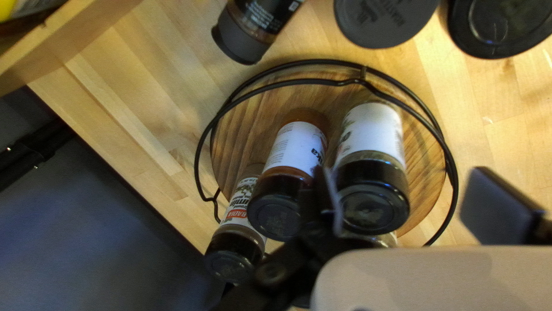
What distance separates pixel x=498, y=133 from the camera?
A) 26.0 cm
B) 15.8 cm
A
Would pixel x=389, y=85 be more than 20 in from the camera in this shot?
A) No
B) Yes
A
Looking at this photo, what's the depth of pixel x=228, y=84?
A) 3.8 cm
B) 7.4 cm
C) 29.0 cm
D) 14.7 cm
C
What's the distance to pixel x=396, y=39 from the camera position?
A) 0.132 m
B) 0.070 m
A
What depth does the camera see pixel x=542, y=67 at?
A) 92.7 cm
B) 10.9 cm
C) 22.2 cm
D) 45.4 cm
C
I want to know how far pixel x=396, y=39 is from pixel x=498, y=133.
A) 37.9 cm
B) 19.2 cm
B
